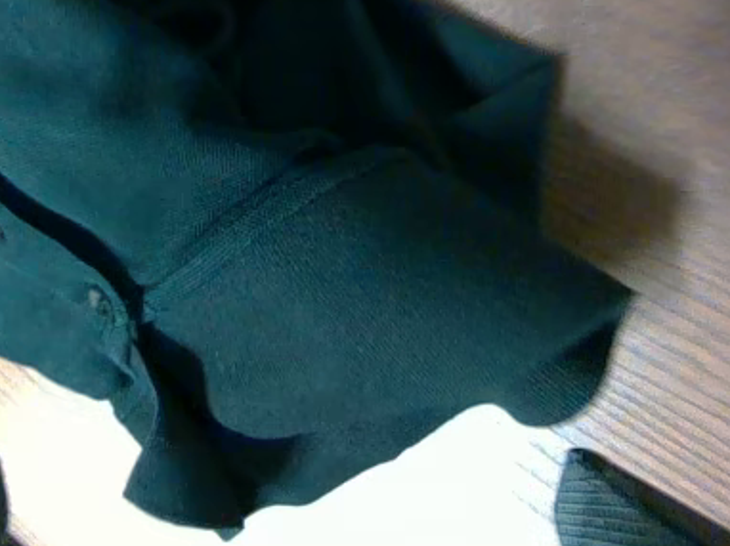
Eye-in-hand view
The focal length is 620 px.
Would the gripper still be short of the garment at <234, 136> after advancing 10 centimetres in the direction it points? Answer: no
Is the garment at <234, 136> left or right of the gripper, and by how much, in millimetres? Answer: left 10
